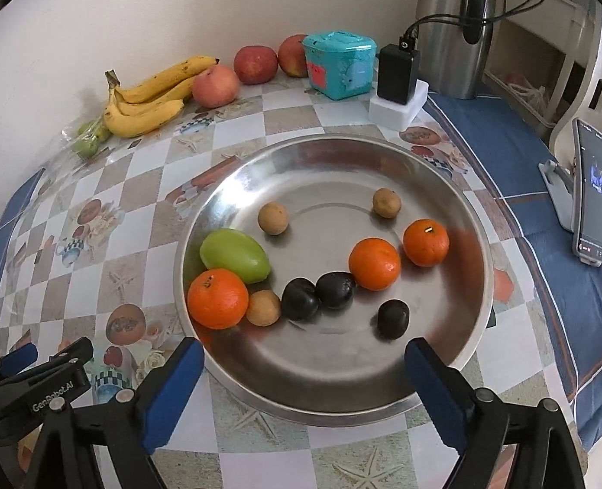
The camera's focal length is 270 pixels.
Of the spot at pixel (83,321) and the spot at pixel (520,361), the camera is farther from the spot at pixel (83,321).
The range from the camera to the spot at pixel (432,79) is 0.332 m.
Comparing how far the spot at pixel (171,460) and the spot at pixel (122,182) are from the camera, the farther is the spot at pixel (122,182).
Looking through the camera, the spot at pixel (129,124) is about 0.338 m away.
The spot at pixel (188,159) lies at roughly 0.296 m from the camera.
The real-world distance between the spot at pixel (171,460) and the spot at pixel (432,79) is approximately 0.570 m.
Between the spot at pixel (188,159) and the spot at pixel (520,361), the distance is 0.400 m.
